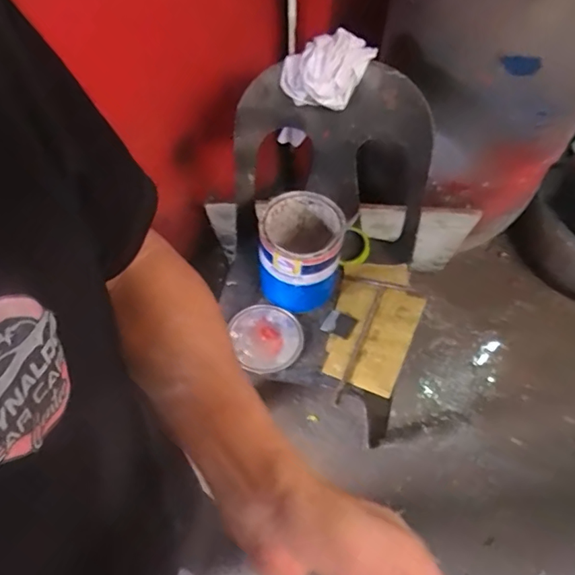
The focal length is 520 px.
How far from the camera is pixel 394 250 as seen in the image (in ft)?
3.738

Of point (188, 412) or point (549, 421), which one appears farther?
point (549, 421)

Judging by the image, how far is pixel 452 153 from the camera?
3.691 ft

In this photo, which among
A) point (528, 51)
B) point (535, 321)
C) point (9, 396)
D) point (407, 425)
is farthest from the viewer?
point (535, 321)

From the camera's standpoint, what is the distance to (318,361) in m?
1.018

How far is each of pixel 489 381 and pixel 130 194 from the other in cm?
125.9

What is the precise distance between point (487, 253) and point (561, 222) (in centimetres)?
22.0

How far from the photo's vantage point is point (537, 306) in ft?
4.855

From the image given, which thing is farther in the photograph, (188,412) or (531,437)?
(531,437)

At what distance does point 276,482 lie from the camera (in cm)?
30.0

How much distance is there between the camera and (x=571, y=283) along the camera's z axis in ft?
4.826

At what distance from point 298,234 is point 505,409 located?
0.762 meters

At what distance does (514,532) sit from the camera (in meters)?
1.227

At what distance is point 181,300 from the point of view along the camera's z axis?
39.2cm

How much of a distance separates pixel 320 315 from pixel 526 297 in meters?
0.744

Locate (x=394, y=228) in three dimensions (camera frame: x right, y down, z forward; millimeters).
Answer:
(264, -145, 1264)

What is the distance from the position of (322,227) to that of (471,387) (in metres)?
0.635

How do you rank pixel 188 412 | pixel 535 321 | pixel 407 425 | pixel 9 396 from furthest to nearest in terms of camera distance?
pixel 535 321 → pixel 407 425 → pixel 188 412 → pixel 9 396

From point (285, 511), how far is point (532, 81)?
93.2cm

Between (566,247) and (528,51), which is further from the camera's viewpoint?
(566,247)

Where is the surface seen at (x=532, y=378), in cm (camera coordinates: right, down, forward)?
(67.8, 25.2, 142.4)

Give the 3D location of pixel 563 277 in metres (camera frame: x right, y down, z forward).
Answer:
(0.792, -0.030, 1.476)

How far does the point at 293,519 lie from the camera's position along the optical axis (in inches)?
11.25
